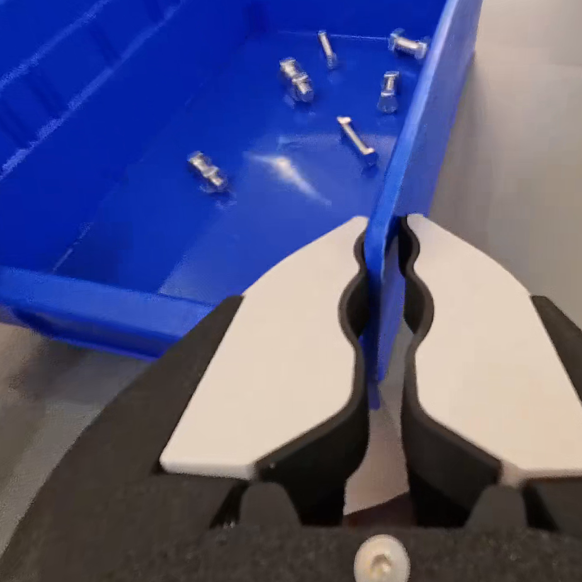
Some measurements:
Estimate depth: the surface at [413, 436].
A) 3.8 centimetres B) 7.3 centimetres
B)
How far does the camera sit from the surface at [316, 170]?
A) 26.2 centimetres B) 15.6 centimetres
A)
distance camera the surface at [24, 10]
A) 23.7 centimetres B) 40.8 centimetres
A)
